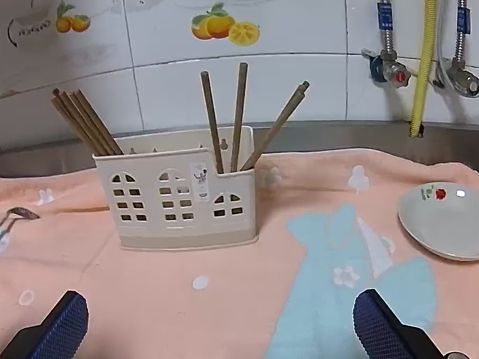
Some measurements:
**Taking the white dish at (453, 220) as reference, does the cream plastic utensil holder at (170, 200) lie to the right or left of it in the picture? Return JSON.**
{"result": "left"}

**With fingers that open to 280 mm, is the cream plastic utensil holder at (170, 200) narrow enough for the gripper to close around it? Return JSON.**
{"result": true}

